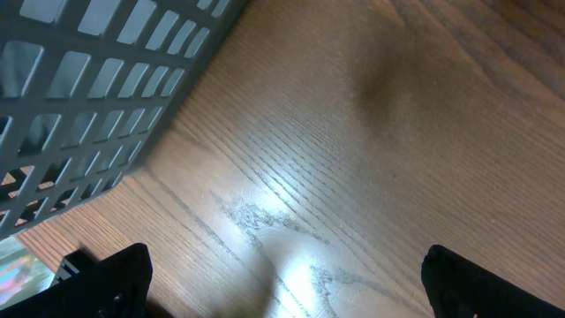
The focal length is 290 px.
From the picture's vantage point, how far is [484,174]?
22.4 centimetres

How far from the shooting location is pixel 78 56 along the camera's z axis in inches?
5.35

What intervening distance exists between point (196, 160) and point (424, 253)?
0.227 meters

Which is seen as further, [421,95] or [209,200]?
[209,200]

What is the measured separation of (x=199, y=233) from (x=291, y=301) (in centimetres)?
11.6

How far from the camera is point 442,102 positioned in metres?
0.224

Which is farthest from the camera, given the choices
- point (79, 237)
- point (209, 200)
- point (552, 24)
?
point (79, 237)

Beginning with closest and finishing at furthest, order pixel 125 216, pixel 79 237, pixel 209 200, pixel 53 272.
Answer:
1. pixel 209 200
2. pixel 125 216
3. pixel 79 237
4. pixel 53 272

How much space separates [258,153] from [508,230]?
217mm

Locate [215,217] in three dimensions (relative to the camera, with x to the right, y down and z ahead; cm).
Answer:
(-7.1, 5.9, 29.1)

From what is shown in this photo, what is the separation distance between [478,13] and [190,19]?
0.206 meters

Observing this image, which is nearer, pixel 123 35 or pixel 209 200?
pixel 123 35

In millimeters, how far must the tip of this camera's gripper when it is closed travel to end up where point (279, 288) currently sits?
212

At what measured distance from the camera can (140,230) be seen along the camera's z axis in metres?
0.319

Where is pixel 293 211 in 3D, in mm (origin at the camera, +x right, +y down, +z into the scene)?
(8, 48, 269)

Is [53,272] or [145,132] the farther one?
[53,272]

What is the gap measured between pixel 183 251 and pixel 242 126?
15.2 cm

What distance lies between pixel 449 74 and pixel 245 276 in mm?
260

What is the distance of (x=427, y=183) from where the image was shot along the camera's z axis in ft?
0.772

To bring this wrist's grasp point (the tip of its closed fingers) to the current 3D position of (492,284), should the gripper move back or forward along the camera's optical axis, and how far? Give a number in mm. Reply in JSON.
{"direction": "back", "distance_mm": 30}

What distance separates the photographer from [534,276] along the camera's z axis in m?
0.225

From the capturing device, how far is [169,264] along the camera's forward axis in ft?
1.035

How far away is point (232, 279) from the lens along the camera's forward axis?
0.298m

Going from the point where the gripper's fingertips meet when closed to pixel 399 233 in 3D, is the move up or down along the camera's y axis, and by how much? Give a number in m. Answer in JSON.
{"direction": "down", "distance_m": 0.030}

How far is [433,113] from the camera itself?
0.227 m

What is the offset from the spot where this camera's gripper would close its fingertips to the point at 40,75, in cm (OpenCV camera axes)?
(-10.3, -7.0, 2.5)

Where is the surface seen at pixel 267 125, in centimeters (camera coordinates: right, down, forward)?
(-1.6, -3.1, 26.3)
